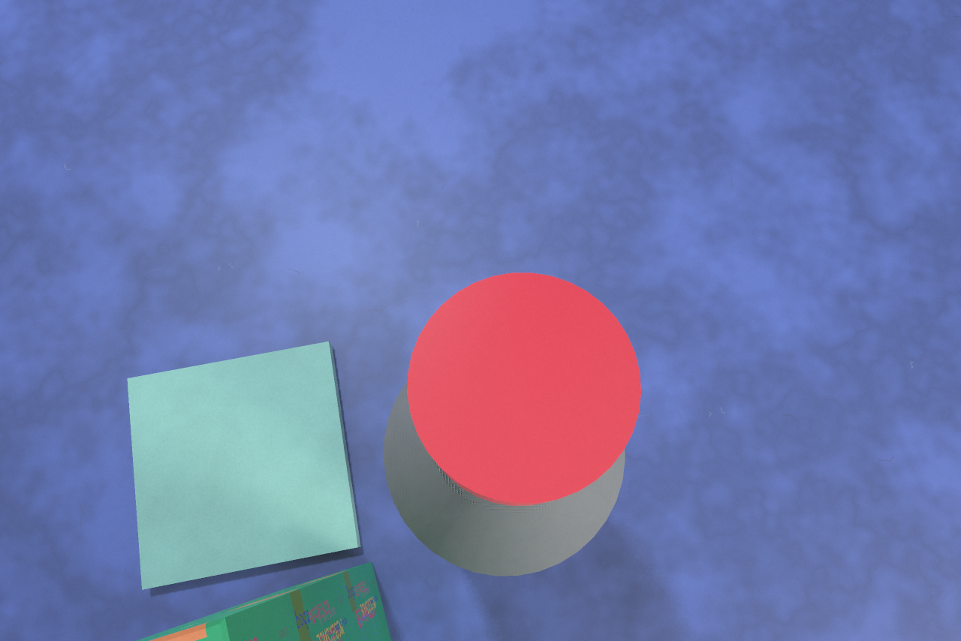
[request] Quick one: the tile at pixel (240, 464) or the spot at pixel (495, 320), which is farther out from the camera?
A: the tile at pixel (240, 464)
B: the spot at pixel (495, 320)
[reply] A
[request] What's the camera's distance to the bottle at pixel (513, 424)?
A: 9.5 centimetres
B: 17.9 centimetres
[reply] A
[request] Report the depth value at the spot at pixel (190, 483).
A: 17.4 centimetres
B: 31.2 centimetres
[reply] B
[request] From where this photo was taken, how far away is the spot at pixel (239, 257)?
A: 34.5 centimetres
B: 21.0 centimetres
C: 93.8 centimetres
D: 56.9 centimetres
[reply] A
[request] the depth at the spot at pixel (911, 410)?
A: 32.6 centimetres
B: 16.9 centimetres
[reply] A
